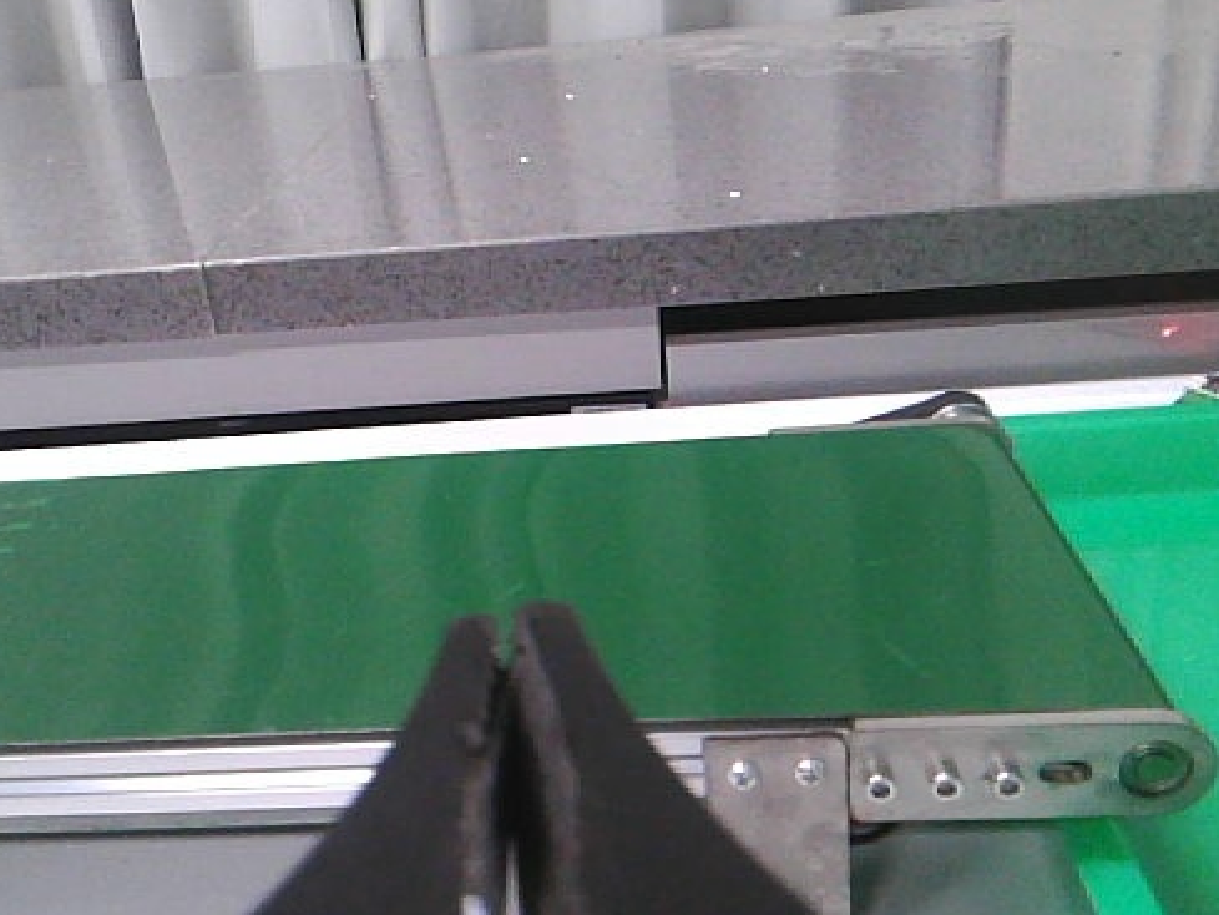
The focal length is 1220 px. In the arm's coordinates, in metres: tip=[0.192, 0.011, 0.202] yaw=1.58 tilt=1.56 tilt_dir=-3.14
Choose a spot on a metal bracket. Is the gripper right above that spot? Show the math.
Metal bracket: at (774, 786)
Where the gripper would land: below the picture
Gap right in the picture ≈ 0.051 m
Gap up in the picture ≈ 0.146 m
Picture right, in the arm's axes = (cos(yaw), sin(yaw)) = (cos(1.58), sin(1.58)) = (-0.009, 1.000)
Picture up, in the arm's axes = (-sin(yaw), cos(yaw)) = (-1.000, -0.009)
Move = gap right * picture right + gap up * picture up = 0.051 * (-0.009, 1.000) + 0.146 * (-1.000, -0.009) = (-0.146, 0.050) m
Target = tip + move = (0.192, 0.011) + (-0.146, 0.050) = (0.046, 0.061) m
Distance to move = sqrt((-0.146)^2 + 0.050^2) = 0.154 m
Lined up (within 0.02 m)? 0.154 >= 0.02, so no
